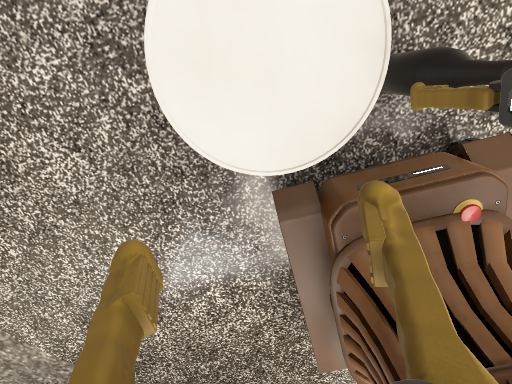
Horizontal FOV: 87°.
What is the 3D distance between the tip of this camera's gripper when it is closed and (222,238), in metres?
0.573

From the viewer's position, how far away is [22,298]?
30.08 inches

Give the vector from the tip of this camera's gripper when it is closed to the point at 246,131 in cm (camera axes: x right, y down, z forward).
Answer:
(-1.1, -9.9, 21.4)

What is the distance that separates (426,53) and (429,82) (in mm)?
48

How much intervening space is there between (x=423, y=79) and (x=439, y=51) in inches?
1.54

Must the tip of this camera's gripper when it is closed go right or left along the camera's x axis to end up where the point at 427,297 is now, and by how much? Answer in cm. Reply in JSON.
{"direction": "right", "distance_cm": 4.4}

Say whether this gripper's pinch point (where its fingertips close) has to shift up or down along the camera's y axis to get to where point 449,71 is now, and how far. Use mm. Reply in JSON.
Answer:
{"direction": "up", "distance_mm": 179}

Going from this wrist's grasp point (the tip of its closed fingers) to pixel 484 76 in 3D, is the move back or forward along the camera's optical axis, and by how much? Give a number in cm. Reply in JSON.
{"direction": "forward", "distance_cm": 17.3}

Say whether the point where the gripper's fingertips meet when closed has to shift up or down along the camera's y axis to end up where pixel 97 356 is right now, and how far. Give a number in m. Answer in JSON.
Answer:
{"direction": "down", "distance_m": 0.026}

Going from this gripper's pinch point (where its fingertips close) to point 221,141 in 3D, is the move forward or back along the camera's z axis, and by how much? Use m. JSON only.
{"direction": "forward", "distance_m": 0.219}

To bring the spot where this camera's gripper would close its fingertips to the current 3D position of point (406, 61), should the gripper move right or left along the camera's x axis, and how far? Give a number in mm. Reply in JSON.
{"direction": "right", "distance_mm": 240}

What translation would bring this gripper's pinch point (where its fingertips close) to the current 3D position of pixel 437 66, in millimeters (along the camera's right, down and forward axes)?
(247, -191, 233)

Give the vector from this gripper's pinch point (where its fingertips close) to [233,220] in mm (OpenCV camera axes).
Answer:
(-55, 49, 538)

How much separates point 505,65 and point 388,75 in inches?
8.26

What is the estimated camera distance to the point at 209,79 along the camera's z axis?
0.324 meters

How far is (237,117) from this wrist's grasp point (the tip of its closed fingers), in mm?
238

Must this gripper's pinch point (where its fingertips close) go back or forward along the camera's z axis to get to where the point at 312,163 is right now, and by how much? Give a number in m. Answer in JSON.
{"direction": "forward", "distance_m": 0.230}

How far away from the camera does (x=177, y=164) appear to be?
2.012 ft

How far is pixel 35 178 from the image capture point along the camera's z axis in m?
0.623

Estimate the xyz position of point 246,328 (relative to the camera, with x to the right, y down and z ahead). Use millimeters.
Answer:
(-29, 413, 820)
